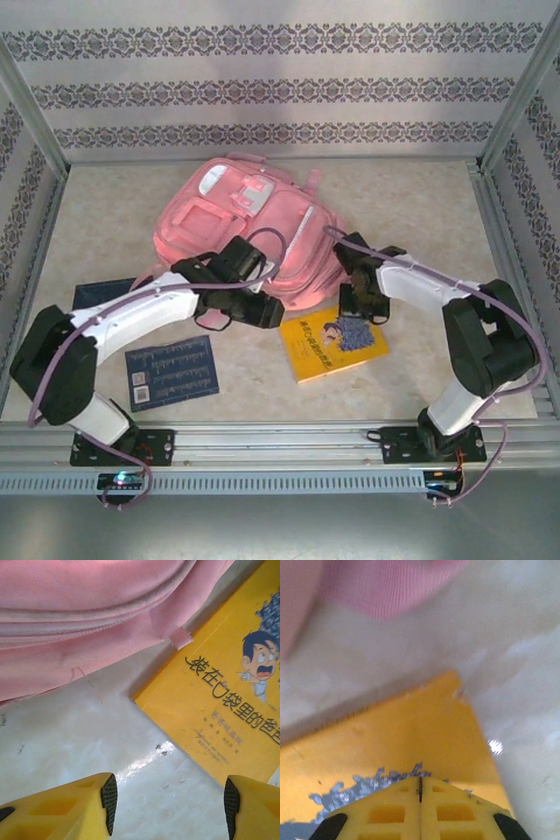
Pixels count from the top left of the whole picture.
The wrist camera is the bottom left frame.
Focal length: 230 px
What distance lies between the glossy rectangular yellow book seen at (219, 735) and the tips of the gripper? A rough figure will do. About 11 centimeters straight-line.
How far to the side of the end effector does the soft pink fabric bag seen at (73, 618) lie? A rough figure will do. 4 centimeters left, more or less.
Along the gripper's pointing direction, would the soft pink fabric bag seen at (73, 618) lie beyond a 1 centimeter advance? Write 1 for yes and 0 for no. 1
